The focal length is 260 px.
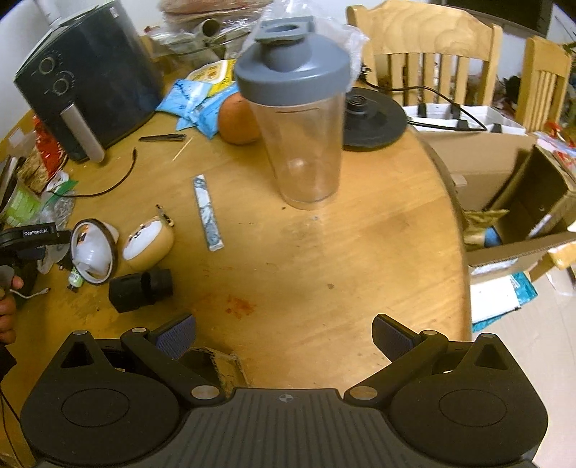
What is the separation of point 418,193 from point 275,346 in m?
0.24

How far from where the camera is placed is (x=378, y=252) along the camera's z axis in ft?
0.90

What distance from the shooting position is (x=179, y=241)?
318 mm

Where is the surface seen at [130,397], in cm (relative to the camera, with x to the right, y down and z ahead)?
(-3.4, 3.2, 4.5)

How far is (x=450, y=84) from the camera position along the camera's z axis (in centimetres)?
46.9

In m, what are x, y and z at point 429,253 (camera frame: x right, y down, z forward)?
(0.156, 0.004, 0.263)

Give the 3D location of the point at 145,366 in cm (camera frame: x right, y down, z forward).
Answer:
(-3.9, 3.2, 6.3)

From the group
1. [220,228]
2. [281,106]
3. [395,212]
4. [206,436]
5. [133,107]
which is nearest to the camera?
[206,436]

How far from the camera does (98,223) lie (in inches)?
11.16

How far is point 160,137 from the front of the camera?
416 millimetres

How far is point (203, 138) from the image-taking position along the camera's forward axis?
0.40 m

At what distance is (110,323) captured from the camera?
0.28 m

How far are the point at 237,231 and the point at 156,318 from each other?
0.14m

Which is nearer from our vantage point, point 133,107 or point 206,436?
point 206,436

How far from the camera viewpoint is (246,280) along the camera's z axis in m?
0.28

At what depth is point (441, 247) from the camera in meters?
0.26

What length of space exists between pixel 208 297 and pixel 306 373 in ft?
0.43

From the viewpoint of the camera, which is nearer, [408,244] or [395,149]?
[408,244]

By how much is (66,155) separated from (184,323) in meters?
0.70

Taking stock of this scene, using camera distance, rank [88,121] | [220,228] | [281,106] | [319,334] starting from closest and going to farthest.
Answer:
[281,106] < [319,334] < [220,228] < [88,121]

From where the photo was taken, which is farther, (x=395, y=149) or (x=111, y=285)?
(x=395, y=149)

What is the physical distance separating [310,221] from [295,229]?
19 millimetres

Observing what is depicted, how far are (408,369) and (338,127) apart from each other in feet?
0.66
